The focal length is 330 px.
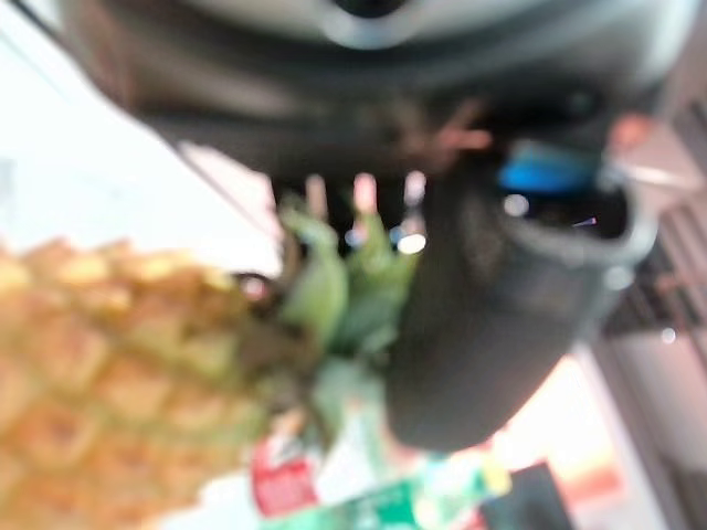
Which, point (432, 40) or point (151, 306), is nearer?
point (432, 40)

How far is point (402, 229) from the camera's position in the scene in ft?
0.360

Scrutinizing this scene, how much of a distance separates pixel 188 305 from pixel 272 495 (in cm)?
20.0

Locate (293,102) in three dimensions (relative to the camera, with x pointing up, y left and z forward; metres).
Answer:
(0.027, 0.012, 0.052)

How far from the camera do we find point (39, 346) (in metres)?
0.074

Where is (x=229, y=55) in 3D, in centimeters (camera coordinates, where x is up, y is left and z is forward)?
(3.0, 1.9, 4.6)

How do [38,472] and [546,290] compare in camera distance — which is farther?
[38,472]

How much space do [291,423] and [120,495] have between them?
0.043 meters

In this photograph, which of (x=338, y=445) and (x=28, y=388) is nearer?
(x=28, y=388)

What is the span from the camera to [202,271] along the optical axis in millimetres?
104

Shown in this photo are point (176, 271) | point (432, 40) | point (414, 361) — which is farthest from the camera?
point (176, 271)

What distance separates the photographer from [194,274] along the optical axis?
101 millimetres

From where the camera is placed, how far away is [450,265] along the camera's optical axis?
0.059 meters

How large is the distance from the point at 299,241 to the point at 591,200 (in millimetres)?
82

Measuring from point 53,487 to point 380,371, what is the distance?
7.9cm

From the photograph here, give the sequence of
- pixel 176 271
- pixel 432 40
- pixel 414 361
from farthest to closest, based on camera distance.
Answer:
pixel 176 271
pixel 414 361
pixel 432 40

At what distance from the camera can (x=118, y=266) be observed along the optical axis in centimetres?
9.0

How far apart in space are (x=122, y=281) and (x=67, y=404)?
3.1 centimetres

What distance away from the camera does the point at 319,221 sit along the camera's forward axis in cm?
10.8

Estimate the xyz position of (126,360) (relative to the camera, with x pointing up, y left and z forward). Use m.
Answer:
(-0.020, 0.059, 0.081)

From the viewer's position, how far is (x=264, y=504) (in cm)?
23.2

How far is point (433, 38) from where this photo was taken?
0.046 meters
